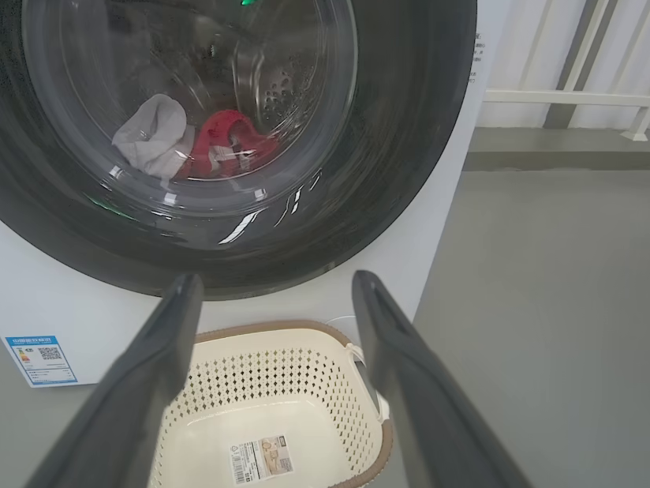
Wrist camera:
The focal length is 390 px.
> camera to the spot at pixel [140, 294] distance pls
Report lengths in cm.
About 46.8 centimeters from the camera.
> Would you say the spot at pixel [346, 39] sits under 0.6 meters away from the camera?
Yes
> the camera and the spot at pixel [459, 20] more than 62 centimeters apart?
No
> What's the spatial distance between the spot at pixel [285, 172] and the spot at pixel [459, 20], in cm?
About 22.0 centimeters.
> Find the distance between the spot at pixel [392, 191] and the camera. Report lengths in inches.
Maybe 16.0 inches.
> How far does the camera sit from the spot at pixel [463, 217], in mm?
Around 1052 millimeters.
